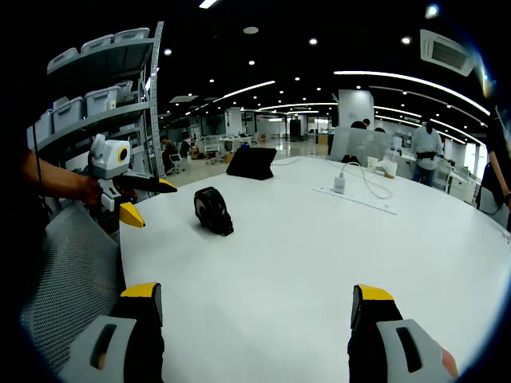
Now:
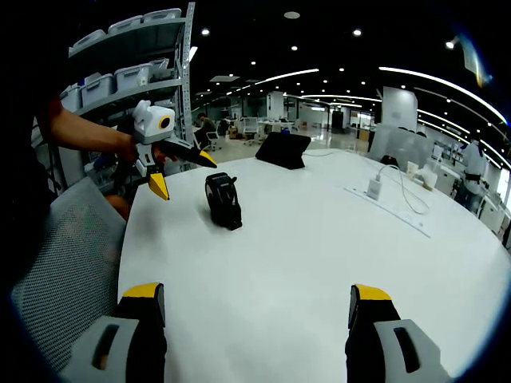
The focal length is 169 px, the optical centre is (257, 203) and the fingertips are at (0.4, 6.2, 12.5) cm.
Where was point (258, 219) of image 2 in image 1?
[244, 226]
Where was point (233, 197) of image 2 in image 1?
[223, 207]
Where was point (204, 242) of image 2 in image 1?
[200, 251]
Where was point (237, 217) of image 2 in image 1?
[229, 224]
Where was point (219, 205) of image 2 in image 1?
[210, 216]
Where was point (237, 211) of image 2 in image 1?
[228, 219]
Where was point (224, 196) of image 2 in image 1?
[216, 206]
